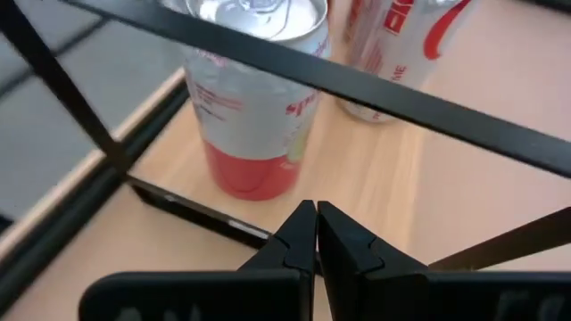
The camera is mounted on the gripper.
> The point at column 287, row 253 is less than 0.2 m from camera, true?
yes
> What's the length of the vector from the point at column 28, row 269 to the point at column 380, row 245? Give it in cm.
27.7
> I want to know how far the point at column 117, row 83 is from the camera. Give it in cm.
134.7
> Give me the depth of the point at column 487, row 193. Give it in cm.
30.3
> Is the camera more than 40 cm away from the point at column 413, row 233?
no
